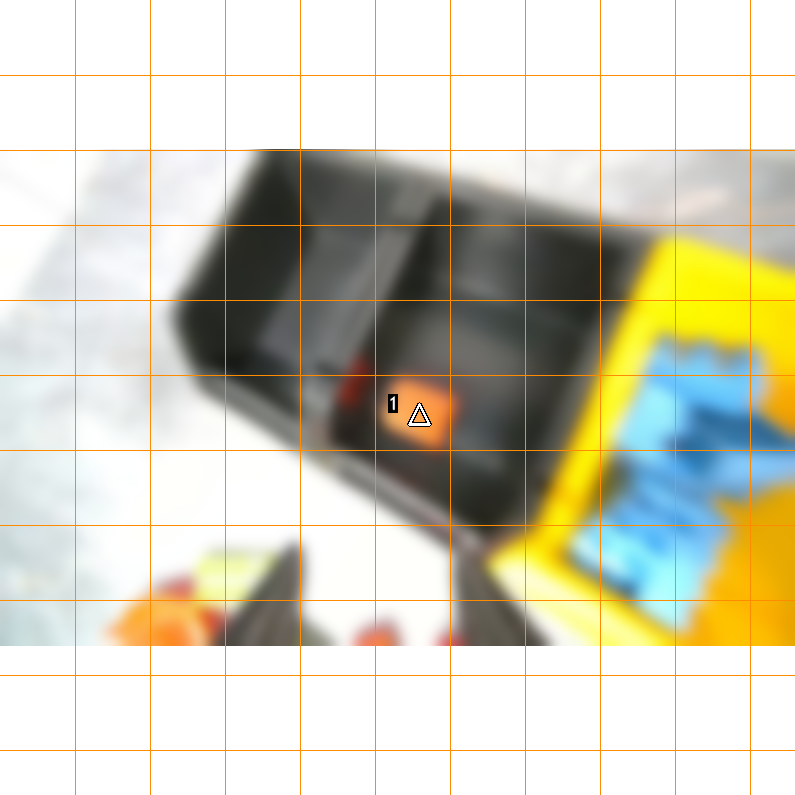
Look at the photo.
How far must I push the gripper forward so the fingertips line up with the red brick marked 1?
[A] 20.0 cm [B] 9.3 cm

B

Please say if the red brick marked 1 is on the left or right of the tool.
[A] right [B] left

A

